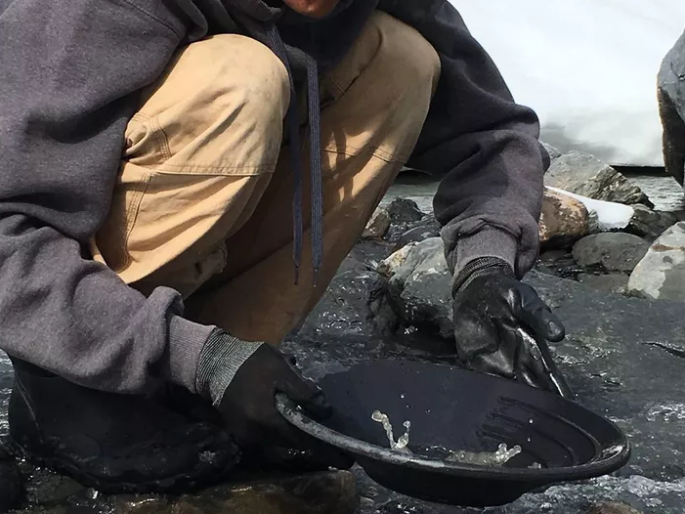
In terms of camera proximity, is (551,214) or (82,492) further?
(551,214)

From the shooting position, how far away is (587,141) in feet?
16.4

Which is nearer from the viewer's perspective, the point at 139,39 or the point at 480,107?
the point at 139,39

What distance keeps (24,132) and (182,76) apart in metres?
0.28

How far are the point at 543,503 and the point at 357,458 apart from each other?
0.59 metres

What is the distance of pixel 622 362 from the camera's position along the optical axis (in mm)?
2561

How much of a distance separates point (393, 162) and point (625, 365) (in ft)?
3.11

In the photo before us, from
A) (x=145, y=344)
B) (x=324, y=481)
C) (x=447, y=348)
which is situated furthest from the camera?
(x=447, y=348)

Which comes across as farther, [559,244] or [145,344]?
[559,244]

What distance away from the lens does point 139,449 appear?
5.72 feet

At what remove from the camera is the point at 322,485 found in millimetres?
1768

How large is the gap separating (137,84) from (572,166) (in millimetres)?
3045

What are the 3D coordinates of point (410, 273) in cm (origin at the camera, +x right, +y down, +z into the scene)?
(20, 5, 285)

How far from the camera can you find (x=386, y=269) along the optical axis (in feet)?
10.1

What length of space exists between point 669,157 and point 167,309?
127 inches

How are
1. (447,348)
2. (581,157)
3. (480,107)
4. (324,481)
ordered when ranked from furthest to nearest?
(581,157), (447,348), (480,107), (324,481)

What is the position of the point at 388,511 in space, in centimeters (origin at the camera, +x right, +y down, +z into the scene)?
(8, 46, 182)

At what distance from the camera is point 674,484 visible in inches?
77.8

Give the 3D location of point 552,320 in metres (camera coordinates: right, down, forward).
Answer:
(0.38, 0.11, 1.80)

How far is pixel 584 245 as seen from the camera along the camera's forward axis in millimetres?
3638

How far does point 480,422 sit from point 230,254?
2.08ft

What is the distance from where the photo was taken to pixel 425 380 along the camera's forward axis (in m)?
1.81

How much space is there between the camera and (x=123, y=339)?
148cm
